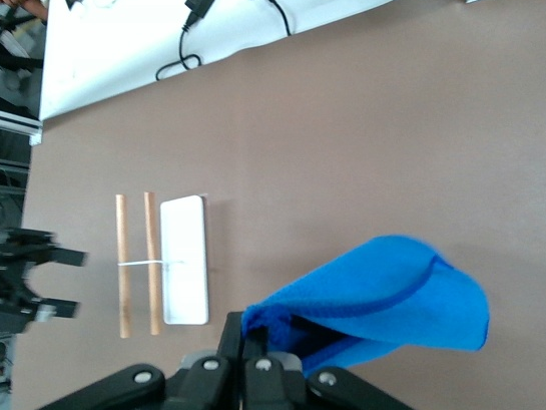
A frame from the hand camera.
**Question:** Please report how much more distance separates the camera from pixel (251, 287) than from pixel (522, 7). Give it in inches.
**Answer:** 7.2 inches.

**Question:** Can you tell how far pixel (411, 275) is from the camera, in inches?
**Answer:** 7.0 inches.

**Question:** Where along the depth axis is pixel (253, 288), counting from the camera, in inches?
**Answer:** 26.6 inches.

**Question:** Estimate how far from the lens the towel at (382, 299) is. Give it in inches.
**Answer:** 6.4 inches.

